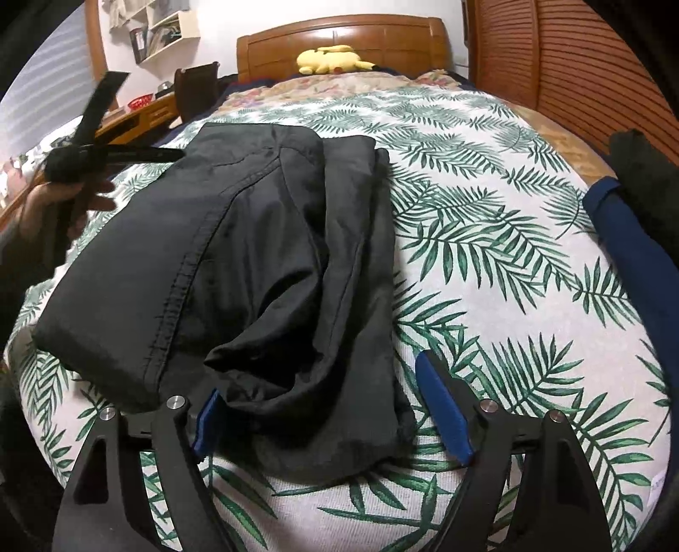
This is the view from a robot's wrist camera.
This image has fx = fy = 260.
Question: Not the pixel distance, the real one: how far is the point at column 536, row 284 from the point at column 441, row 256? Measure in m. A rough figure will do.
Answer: roughly 0.08 m

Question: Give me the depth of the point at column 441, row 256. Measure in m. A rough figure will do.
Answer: roughly 0.18 m

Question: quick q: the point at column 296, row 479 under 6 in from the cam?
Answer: yes

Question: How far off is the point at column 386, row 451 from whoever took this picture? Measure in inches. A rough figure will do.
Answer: roughly 3 in

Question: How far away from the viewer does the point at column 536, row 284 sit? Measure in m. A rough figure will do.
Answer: roughly 0.15 m

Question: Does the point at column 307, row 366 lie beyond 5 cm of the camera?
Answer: yes

